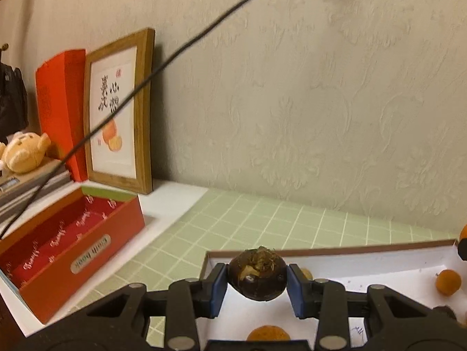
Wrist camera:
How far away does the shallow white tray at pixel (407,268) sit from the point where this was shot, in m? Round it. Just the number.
0.29
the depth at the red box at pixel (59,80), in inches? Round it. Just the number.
18
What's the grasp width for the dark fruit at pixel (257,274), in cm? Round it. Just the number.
3
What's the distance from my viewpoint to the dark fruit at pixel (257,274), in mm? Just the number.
141
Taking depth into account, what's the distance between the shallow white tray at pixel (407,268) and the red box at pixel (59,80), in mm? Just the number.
844
